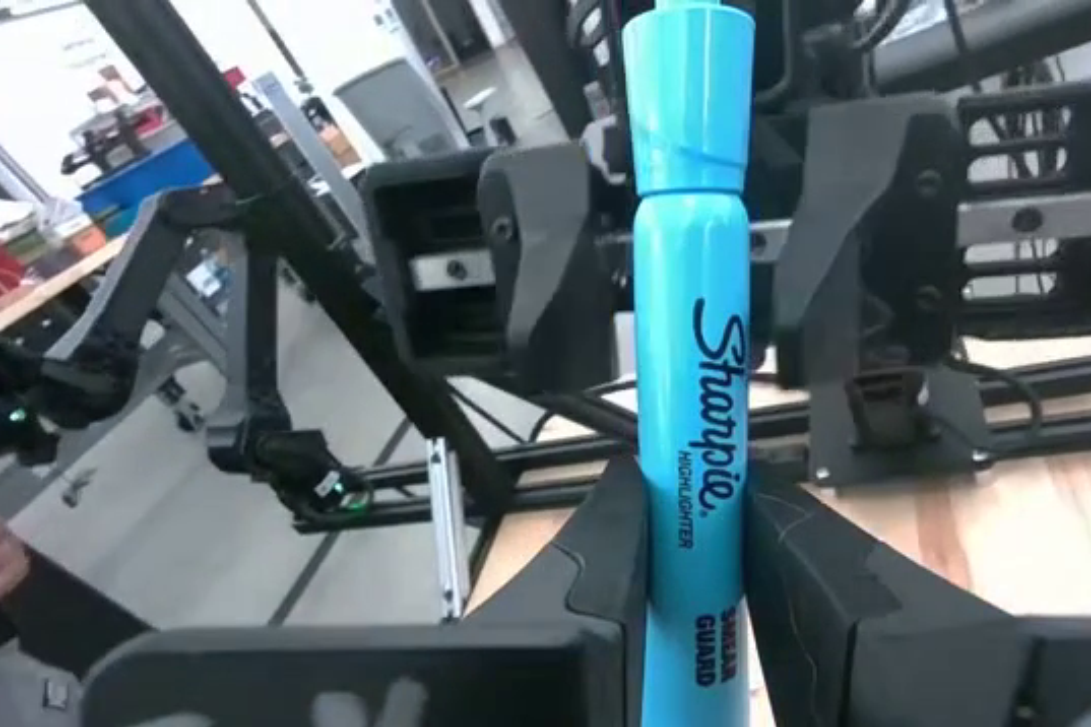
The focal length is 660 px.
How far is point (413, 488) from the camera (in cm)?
70.5
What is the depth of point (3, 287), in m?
2.446
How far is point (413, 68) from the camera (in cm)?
284.5
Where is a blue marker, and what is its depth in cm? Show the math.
Pixel: (687, 41)
Endpoints: (638, 365), (746, 365)
Size in the image = 746 − 638 = 108 px
Actual size ≈ 1.5 cm
Distance = focal length × actual size ÷ size in the image = 660 × 1.5 ÷ 108 = 9.2 cm
